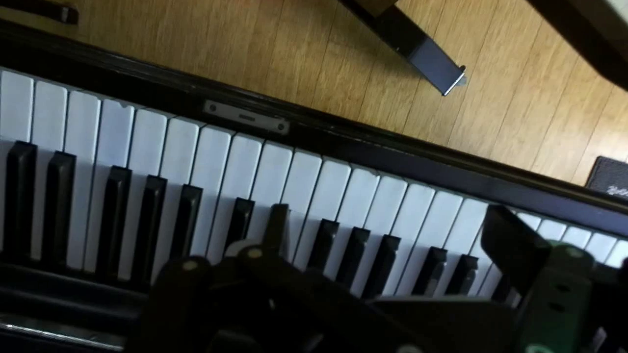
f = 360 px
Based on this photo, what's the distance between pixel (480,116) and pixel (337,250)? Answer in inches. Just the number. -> 34.2
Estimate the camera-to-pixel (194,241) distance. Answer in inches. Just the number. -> 11.5
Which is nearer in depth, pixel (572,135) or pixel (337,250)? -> pixel (337,250)
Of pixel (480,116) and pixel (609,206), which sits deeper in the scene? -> pixel (480,116)
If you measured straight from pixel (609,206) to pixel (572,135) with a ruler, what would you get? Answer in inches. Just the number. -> 35.1
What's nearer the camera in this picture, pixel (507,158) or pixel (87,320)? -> pixel (87,320)
